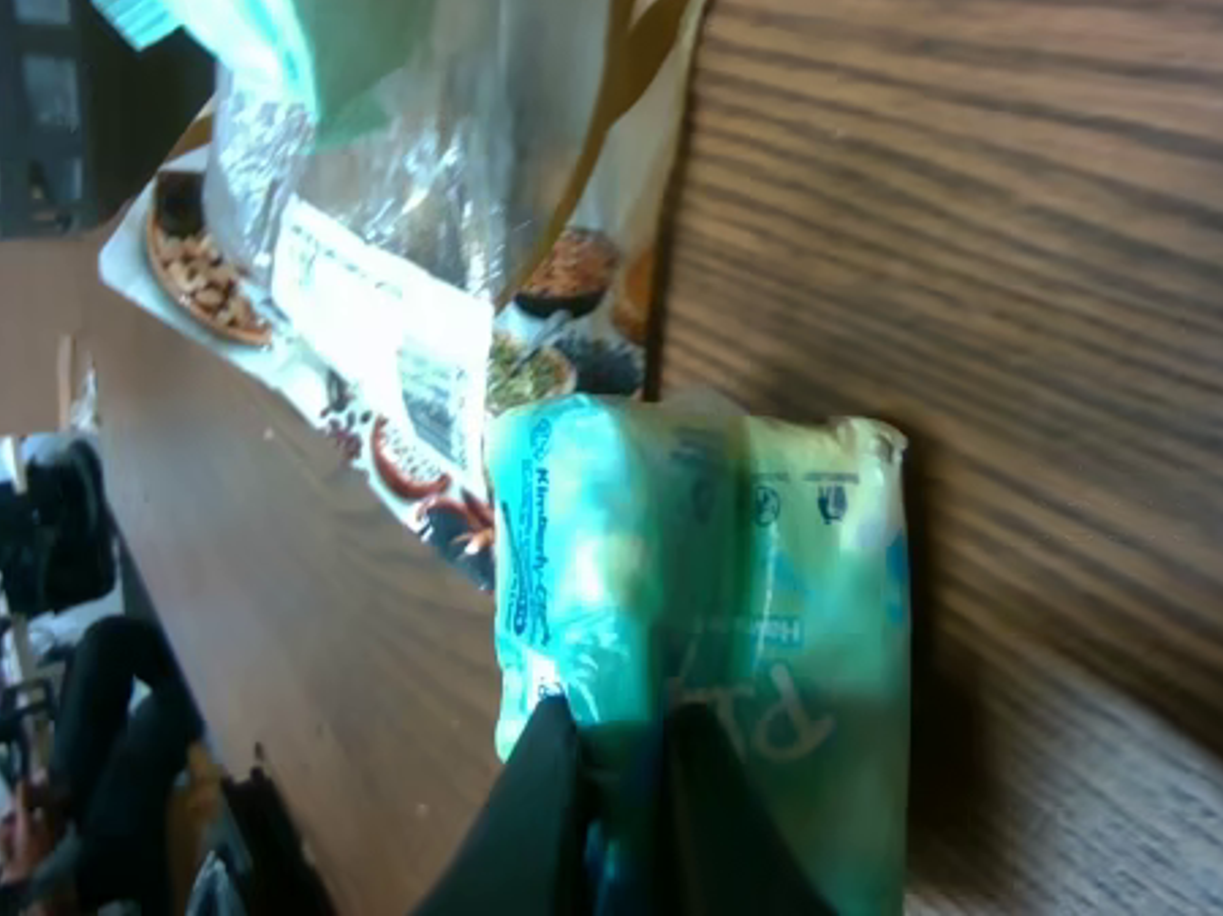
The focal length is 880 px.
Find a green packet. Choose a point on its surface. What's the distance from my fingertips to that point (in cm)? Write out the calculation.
Where the fingertips would meet: at (653, 746), depth ≈ 9.5 cm
Green packet: at (702, 580), depth ≈ 9.3 cm
Forward = object depth - fingertip depth = 9.3 - 9.5 = -0.2 cm
Right of the fingertips ≈ 0.5 cm
Down from the fingertips ≈ -1.8 cm
Distance = sqrt(forward^2 + right^2 + down^2) = sqrt((-0.2)^2 + 0.5^2 + (-1.8)^2) = 1.9 cm
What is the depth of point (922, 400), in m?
0.109
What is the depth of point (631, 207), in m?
0.129
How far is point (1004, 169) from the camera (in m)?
0.097
